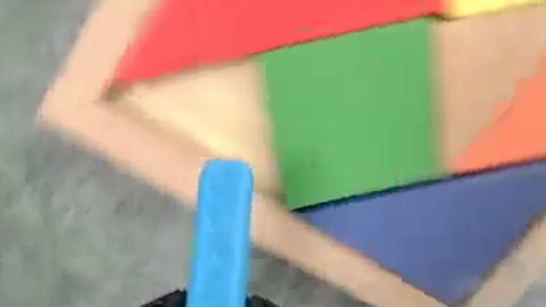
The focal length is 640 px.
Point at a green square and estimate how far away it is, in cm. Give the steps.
Position in the image: (351, 113)
Endpoints: (273, 130), (431, 98)
Span in the image = √((431 - 273)² + (130 - 98)²) = 161 px
Physical span ≈ 3.5 cm
Distance from the camera = focal length · physical span / span in the image = 640 · 3.5 / 161 = 13.9 cm
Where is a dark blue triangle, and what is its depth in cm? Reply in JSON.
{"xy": [439, 234], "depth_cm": 16.0}
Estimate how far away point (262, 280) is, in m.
0.168
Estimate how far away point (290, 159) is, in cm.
14.6
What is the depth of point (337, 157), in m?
0.146
